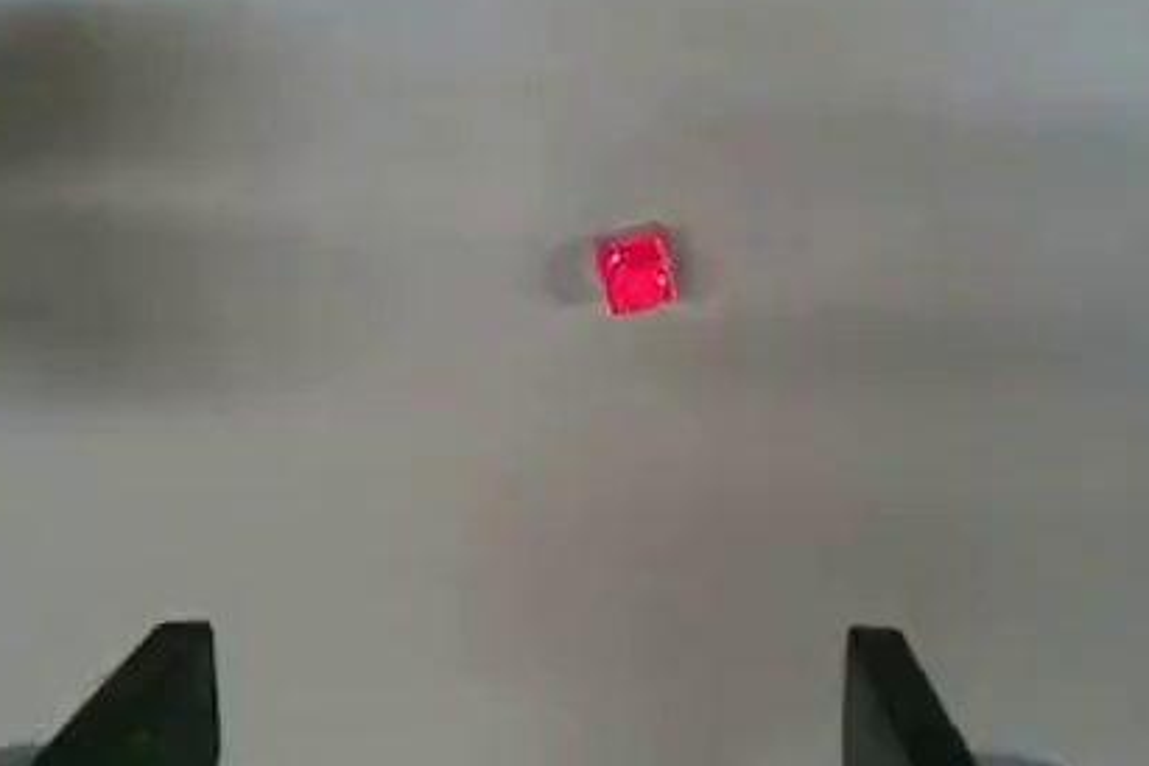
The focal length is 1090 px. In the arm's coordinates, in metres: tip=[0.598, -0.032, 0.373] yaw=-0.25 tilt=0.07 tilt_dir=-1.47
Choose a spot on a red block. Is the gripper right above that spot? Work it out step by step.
Red block: pixel (636, 269)
Going straight down, the gripper lands at: (572, 248)
Offset right in the picture ≈ 0.029 m
Offset up in the picture ≈ -0.005 m
Picture right, in the arm's axes = (cos(yaw), sin(yaw)) = (cos(-0.25), sin(-0.25)) = (0.969, -0.247)
Picture up, in the arm's axes = (-sin(yaw), cos(yaw)) = (0.247, 0.969)
Move = offset right × picture right + offset up × picture up = 0.029 × (0.969, -0.247) + (-0.005) × (0.247, 0.969) = (0.027, -0.012) m
Goal = tip + move = (0.598, -0.032) + (0.027, -0.012) = (0.625, -0.044) m
Length of the move = √(0.027² + (-0.012)²) = 0.030 m
Lined up (within 0.02 m)? 0.030 ≥ 0.02, so no
